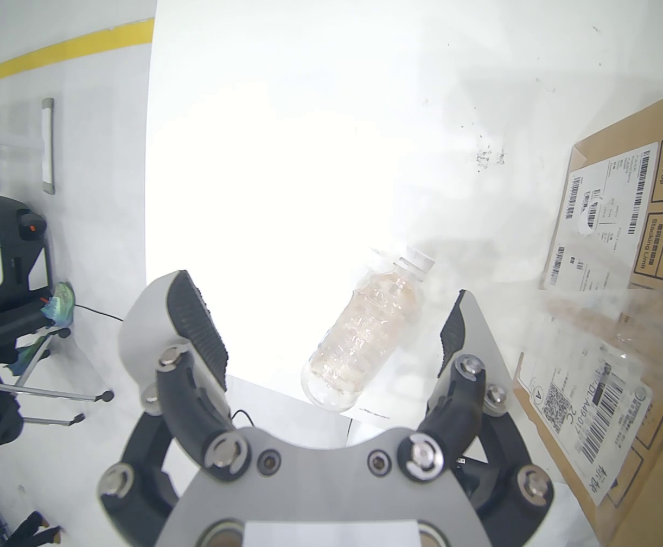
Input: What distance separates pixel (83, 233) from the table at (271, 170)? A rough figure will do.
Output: 156 cm.
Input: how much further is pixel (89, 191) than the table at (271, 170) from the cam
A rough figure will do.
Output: 91 cm.
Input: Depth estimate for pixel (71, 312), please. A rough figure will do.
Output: 137 cm.
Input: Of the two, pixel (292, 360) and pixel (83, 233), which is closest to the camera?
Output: Pixel (292, 360).
